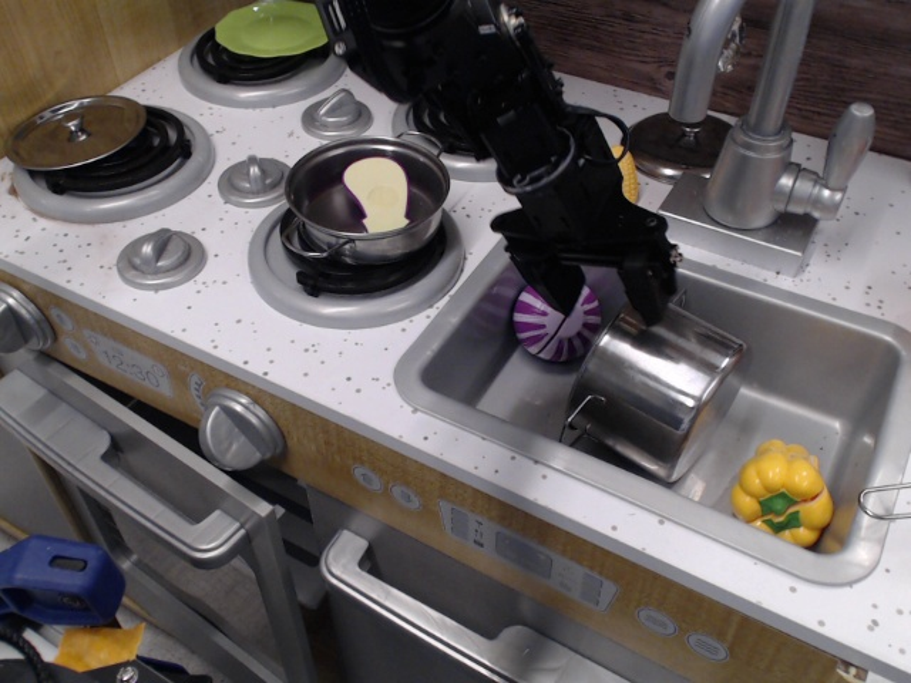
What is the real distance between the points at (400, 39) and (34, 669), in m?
0.225
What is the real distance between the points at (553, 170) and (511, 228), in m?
0.066
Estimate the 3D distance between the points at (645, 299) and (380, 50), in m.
0.194
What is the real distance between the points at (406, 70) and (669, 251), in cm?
16.3
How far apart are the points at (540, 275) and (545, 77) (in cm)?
12.5
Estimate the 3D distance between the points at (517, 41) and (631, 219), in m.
0.111
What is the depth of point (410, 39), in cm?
28.7
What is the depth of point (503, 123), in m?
0.374
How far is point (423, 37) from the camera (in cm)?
28.5
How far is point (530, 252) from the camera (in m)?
0.459
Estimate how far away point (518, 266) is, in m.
0.464
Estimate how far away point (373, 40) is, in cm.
29.6
